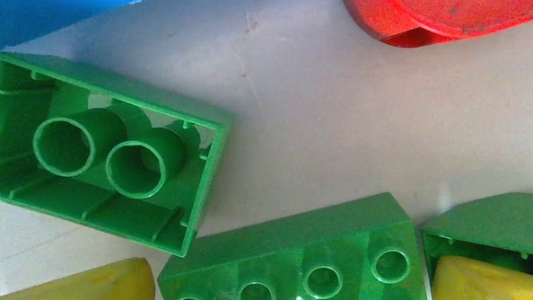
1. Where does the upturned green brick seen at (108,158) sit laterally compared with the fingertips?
Left: 4.0 centimeters.
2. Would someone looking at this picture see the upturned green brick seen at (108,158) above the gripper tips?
Yes.
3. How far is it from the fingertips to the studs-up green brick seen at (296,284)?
1.0 centimeters.
